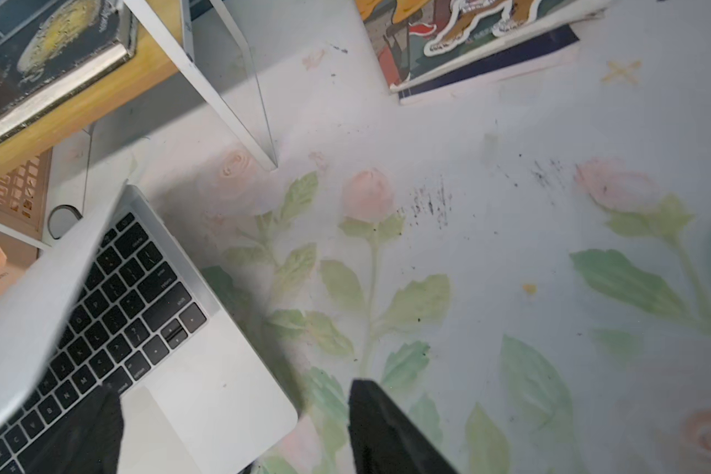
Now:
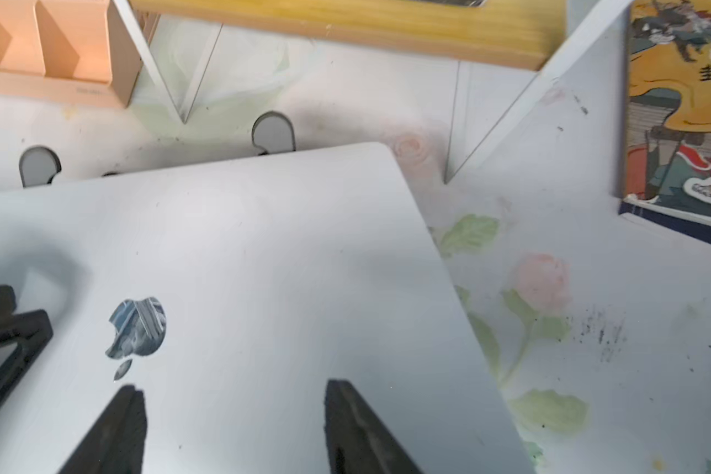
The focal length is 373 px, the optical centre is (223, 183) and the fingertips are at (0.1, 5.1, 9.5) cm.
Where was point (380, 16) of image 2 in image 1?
[96, 102]
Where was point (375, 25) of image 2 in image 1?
[98, 110]
